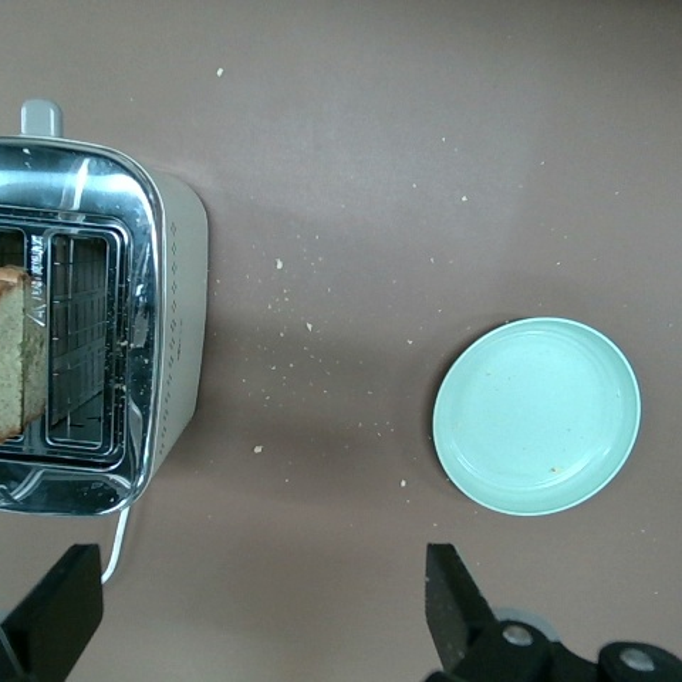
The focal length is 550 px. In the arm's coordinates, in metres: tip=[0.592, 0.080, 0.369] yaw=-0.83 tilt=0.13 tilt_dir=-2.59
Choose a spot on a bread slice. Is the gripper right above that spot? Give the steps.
Bread slice: at (0, 341)
Going straight down, the gripper lands at: (298, 327)
Offset right in the picture: about -0.165 m
Offset up in the picture: about 0.034 m (measured in the arm's xy plane; from this camera angle, the point appears below the landing spot)
Picture right, in the arm's axes = (cos(yaw), sin(yaw)) = (cos(-0.83), sin(-0.83)) = (0.675, -0.738)
Picture up, in the arm's axes = (-sin(yaw), cos(yaw)) = (0.738, 0.675)
Move = offset right * picture right + offset up * picture up = -0.165 * (0.675, -0.738) + 0.034 * (0.738, 0.675) = (-0.086, 0.145) m
Goal = tip + move = (0.592, 0.080) + (-0.086, 0.145) = (0.506, 0.225) m
Length of the move = sqrt((-0.086)^2 + 0.145^2) = 0.169 m
Lined up (within 0.02 m)? 0.169 >= 0.02, so no
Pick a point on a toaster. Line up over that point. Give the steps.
Toaster: at (104, 230)
Going straight down, the gripper lands at: (298, 327)
Offset right in the picture: about -0.112 m
Offset up in the picture: about 0.096 m
Picture right, in the arm's axes = (cos(yaw), sin(yaw)) = (cos(-0.83), sin(-0.83)) = (0.675, -0.738)
Picture up, in the arm's axes = (-sin(yaw), cos(yaw)) = (0.738, 0.675)
Move = offset right * picture right + offset up * picture up = -0.112 * (0.675, -0.738) + 0.096 * (0.738, 0.675) = (-0.005, 0.147) m
Goal = tip + move = (0.592, 0.080) + (-0.005, 0.147) = (0.587, 0.227) m
Length of the move = sqrt((-0.005)^2 + 0.147^2) = 0.147 m
Lined up to begin with (within 0.02 m)? 0.147 >= 0.02, so no
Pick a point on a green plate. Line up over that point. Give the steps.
Green plate: at (537, 408)
Going straight down, the gripper lands at: (298, 327)
Offset right in the picture: about 0.234 m
Offset up in the picture: about -0.084 m
Picture right, in the arm's axes = (cos(yaw), sin(yaw)) = (cos(-0.83), sin(-0.83)) = (0.675, -0.738)
Picture up, in the arm's axes = (-sin(yaw), cos(yaw)) = (0.738, 0.675)
Move = offset right * picture right + offset up * picture up = 0.234 * (0.675, -0.738) + (-0.084) * (0.738, 0.675) = (0.096, -0.229) m
Goal = tip + move = (0.592, 0.080) + (0.096, -0.229) = (0.688, -0.149) m
Length of the move = sqrt(0.096^2 + (-0.229)^2) = 0.248 m
Lined up to begin with (within 0.02 m)? 0.248 >= 0.02, so no
